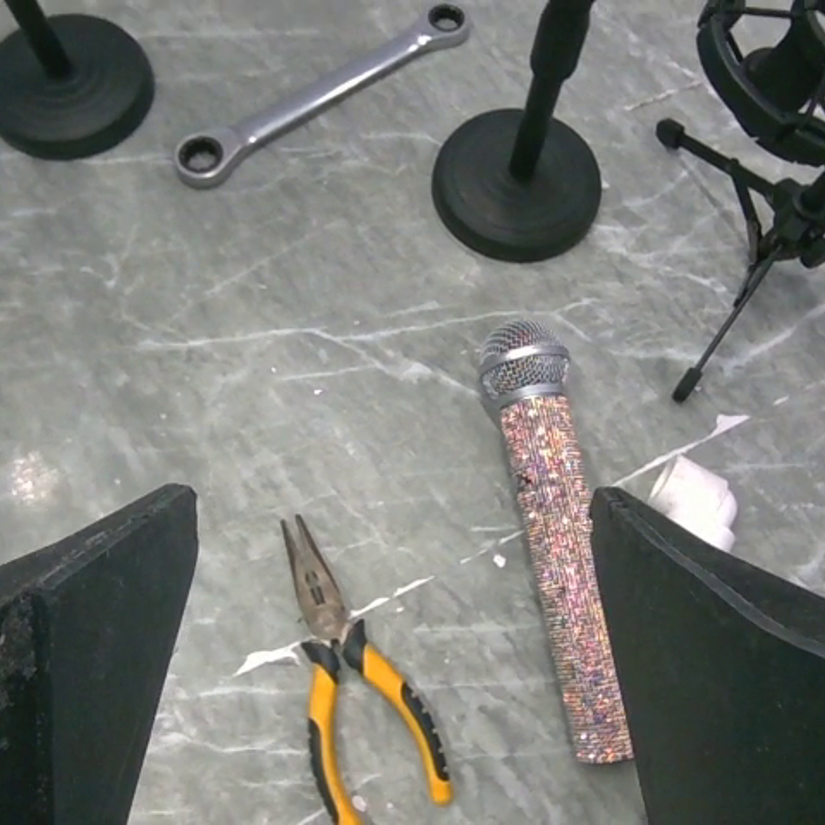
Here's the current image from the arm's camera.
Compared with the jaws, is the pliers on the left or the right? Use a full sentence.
The lateral correction needed for the pliers is to the left.
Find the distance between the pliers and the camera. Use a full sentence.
In camera coordinates, the pliers have a depth of 391 mm.
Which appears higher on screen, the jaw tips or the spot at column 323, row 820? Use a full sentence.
The jaw tips are higher in the picture.
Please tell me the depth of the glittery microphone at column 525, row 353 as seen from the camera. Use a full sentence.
The z-distance from the camera to the glittery microphone is 400 mm.
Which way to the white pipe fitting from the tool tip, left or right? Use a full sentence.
To bring the tool in line with the white pipe fitting, nudge it right.
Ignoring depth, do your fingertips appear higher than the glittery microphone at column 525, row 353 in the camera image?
No.
